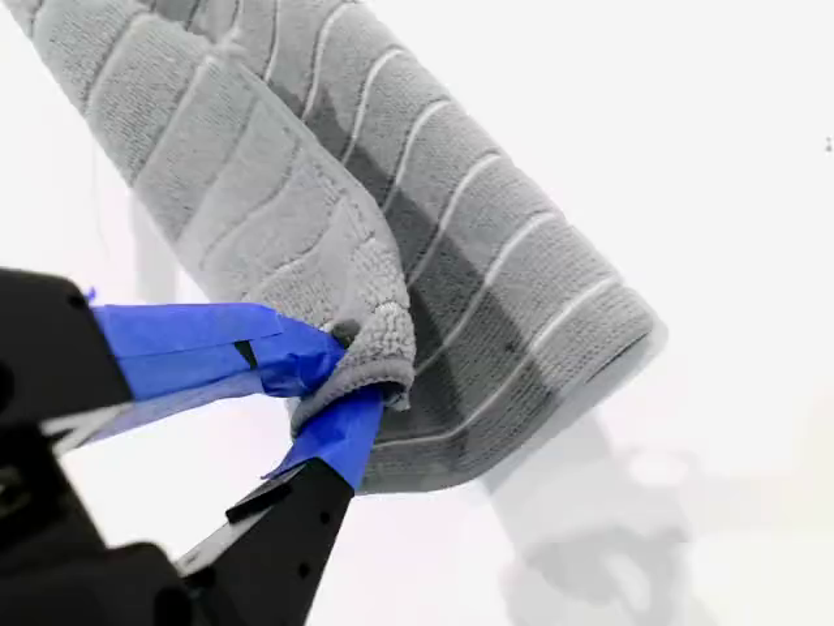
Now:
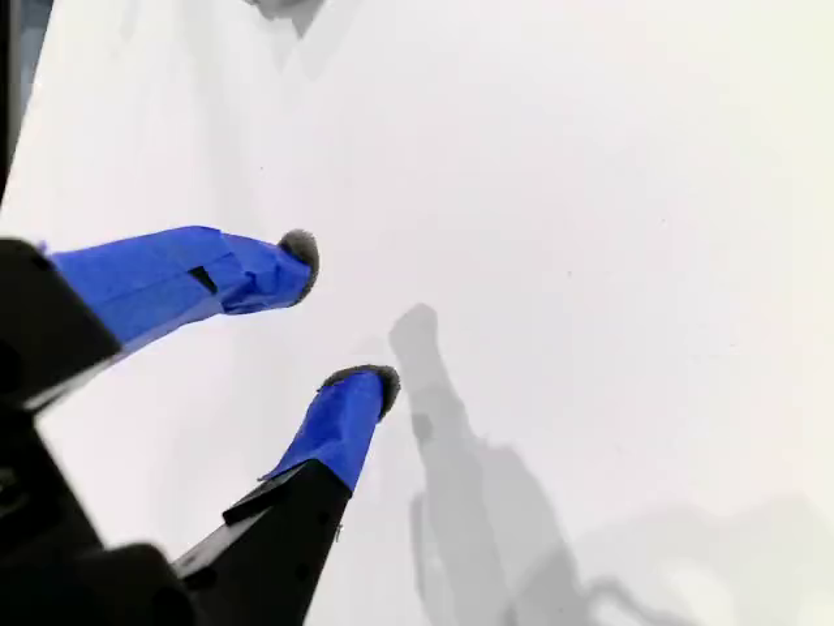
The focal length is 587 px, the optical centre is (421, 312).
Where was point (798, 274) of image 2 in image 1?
out of view
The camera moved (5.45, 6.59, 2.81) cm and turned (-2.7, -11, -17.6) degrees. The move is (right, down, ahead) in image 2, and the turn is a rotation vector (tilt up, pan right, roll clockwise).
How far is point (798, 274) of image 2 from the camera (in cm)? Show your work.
In image 1: out of view, so can't triangulate
Estimated depth ≈ 10.2 cm
